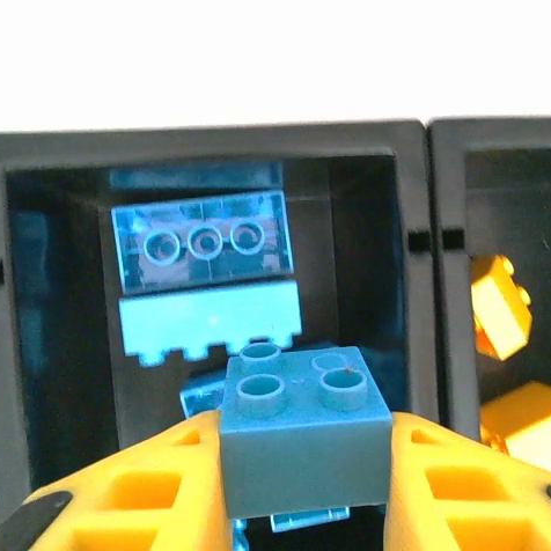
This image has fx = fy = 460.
1. If this were one lens of a stereo pair, which would show the larger disparity between left and right images: the blue brick seen at (303, 440) or the yellow lego seen at (540, 424)?
the blue brick
2. From the camera's view, to catch the blue brick seen at (303, 440) before it topples sideways into the yellow lego seen at (540, 424), put the support on its left or right side?
right
3. A list of the two items meant to run from right to left was accidentally written left to right. Which item heads that mistaken list, the blue brick seen at (303, 440) or the yellow lego seen at (540, 424)?
the blue brick
4. Does the blue brick seen at (303, 440) fall short of being as far from the camera as the yellow lego seen at (540, 424)?
yes
